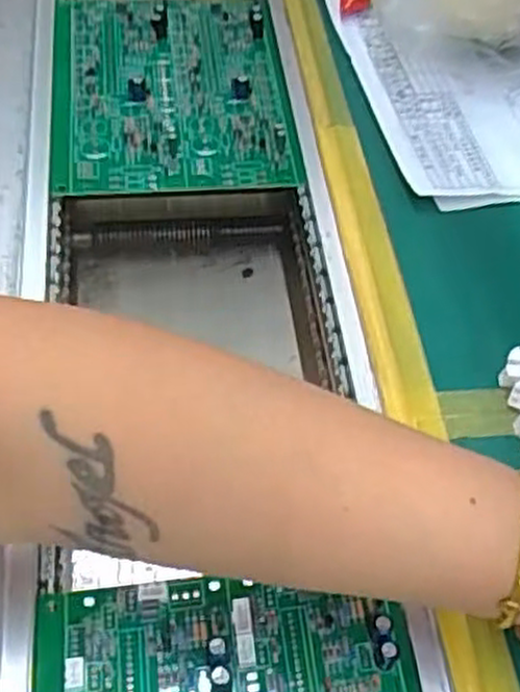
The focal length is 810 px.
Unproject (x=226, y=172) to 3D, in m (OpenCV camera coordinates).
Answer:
(-0.018, -0.096, 0.451)

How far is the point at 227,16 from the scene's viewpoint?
52.5cm

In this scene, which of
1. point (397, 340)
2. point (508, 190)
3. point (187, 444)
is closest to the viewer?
point (187, 444)

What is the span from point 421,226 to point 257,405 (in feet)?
0.73

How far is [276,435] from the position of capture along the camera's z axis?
23.7cm

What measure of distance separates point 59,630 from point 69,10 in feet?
1.28

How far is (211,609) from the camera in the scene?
0.31 metres

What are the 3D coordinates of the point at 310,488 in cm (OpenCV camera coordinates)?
(1.5, 4.2, 23.5)

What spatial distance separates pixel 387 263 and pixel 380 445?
0.16m

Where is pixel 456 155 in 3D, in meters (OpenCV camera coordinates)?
(0.111, -0.107, 0.448)

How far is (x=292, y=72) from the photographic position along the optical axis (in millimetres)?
488

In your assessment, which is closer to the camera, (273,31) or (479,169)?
(479,169)

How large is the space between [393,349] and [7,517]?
19.1cm

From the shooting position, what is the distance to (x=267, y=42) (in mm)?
508

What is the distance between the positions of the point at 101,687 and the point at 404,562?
0.411 ft

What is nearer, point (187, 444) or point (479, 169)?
point (187, 444)

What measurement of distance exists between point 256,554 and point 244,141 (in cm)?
28.2

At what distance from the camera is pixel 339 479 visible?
0.774 feet

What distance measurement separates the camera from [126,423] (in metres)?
0.23

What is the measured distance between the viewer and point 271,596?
31.1cm

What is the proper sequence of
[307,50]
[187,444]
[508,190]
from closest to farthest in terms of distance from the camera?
[187,444] → [508,190] → [307,50]

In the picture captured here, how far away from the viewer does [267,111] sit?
1.557ft

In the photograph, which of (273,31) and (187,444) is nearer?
(187,444)
